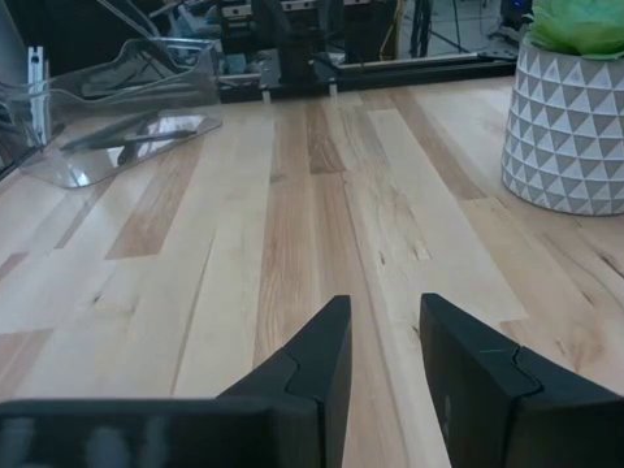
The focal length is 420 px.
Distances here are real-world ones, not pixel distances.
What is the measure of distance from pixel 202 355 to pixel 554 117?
0.309 metres

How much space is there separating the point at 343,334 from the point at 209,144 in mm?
517

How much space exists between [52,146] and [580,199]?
57.3 cm

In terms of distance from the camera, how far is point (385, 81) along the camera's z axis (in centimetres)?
69.9

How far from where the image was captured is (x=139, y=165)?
0.526 m

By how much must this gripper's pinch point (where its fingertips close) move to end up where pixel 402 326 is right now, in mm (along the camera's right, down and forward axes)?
(39, 41, 160)

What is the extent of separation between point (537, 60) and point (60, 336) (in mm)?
399

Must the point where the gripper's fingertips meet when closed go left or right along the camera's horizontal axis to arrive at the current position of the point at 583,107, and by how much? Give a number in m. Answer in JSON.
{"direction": "right", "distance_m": 0.181}

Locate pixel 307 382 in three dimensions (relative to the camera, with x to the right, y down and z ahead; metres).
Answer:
(-0.001, 0.022, 0.062)

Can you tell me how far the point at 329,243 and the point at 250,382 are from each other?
28.9cm

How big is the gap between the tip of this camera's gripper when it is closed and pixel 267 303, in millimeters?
201

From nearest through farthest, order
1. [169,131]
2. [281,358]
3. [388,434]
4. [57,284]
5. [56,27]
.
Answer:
[281,358]
[388,434]
[57,284]
[169,131]
[56,27]

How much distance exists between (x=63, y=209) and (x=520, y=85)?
1.483 ft

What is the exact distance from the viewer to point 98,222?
0.421 meters

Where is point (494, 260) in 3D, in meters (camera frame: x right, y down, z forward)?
(0.139, 0.020, 0.311)

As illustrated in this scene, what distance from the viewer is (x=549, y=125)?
319mm

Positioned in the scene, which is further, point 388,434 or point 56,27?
point 56,27

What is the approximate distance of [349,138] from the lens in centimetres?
53.3

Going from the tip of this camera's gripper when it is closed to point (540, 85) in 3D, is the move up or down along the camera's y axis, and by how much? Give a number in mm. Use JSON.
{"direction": "up", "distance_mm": 135}

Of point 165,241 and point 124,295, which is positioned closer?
point 124,295

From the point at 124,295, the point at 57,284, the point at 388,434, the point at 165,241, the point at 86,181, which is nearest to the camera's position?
the point at 388,434

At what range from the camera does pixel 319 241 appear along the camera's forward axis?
1.170 ft

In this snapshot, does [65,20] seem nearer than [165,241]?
No

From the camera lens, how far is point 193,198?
1.449 feet

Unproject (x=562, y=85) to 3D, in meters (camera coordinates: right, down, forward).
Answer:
(0.187, -0.111, 0.299)

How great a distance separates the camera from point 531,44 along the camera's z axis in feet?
1.046

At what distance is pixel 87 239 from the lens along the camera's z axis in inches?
15.56
